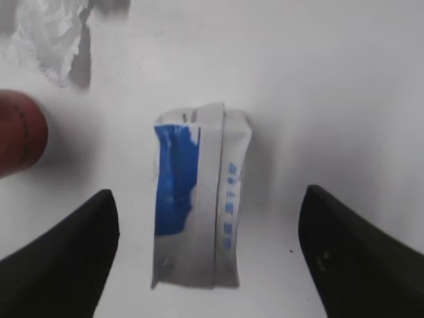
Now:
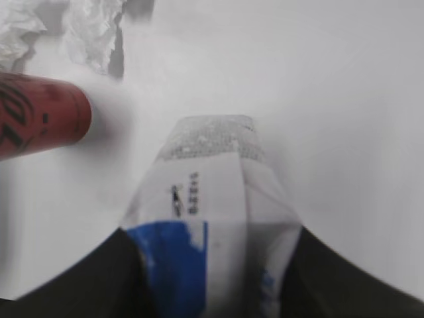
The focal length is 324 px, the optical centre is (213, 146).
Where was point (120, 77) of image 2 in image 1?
[86, 86]
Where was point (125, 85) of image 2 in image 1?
[91, 97]
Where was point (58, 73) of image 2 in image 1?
[7, 79]
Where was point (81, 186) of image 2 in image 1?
[34, 219]
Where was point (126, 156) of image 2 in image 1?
[92, 184]
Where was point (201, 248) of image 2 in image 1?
moved
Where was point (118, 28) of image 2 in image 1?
[84, 27]
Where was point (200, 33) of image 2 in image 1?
[187, 38]
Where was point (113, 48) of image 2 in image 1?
[76, 53]
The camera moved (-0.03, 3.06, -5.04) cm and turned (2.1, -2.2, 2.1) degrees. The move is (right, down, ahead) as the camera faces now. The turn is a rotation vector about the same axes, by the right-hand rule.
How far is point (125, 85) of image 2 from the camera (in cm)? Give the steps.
Same point in image 1: (91, 97)
Lens distortion: small
Corrected for the turn = (91, 97) rotated by (-2.1, 2.2, -2.1) degrees = (104, 114)
Parallax in y = 114 − 85 = 29 px
Pixels from centre = 114 − 146 = -32 px
Depth = (focal length × move down − pixels from centre × move ahead) / parallax = (324 × 3.06 − (-32) × (-5.04)) / 29 = (991.44 − 161.28) / 29 = 830.16 / 29 = 28.6 cm
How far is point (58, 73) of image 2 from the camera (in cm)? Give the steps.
Same point in image 1: (7, 79)
Lens distortion: small
Corrected for the turn = (7, 79) rotated by (-2.1, 2.2, -2.1) degrees = (23, 100)
Parallax in x = 23 − 58 = -35 px
Pixels from centre = 23 − 213 = -190 px
Depth = (focal length × move right − pixels from centre × move ahead) / parallax = (324 × (-0.03) − (-190) × (-5.04)) / (-35) = (-9.72 − 957.6) / (-35) = -967.32 / (-35) = 27.6 cm
